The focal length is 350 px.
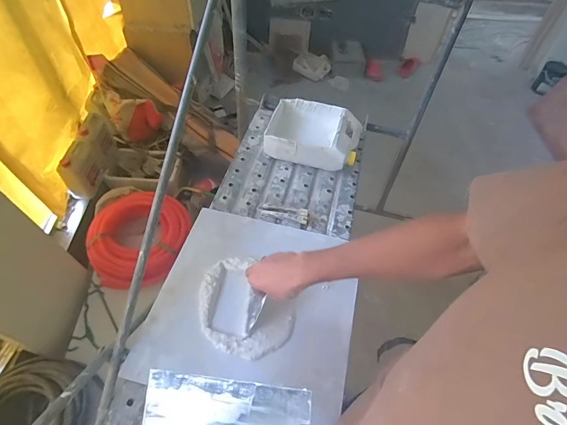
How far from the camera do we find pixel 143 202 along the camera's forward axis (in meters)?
1.474

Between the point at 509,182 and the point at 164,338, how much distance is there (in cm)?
64.6

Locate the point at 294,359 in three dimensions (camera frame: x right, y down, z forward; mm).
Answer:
(22, 291, 697)

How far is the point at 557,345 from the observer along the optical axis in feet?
0.777

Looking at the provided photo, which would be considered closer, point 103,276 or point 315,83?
point 103,276

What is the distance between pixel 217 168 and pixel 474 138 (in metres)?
1.387

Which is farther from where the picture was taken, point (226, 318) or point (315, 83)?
point (315, 83)

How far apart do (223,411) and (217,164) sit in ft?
4.945

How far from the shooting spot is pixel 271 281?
0.586 meters

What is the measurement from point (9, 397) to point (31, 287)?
362 mm

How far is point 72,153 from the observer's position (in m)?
1.470

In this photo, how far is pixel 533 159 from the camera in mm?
1860

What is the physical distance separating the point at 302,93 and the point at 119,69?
1.253 meters

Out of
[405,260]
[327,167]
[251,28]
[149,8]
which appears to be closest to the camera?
[405,260]

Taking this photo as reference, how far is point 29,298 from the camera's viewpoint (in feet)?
4.102

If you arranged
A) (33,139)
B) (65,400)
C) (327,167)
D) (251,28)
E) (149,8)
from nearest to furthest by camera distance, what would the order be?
(65,400) → (327,167) → (33,139) → (149,8) → (251,28)

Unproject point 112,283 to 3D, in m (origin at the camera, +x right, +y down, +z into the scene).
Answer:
(-0.677, 0.284, 1.394)

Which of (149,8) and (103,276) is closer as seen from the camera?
(103,276)

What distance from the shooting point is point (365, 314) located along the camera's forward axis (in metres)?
1.630

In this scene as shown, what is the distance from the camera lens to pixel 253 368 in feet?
2.273

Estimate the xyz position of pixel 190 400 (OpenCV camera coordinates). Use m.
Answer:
(-0.133, 0.270, 0.507)

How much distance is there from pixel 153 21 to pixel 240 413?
1879 millimetres

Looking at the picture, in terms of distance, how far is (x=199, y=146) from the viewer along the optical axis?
181.7 centimetres
